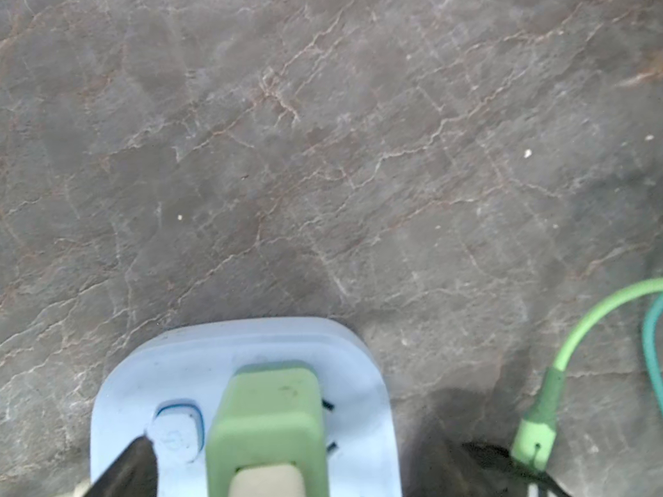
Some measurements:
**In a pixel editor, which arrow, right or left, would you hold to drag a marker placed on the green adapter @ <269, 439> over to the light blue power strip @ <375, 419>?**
right

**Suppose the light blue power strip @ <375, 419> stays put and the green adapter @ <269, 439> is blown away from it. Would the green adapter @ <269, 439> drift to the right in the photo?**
no

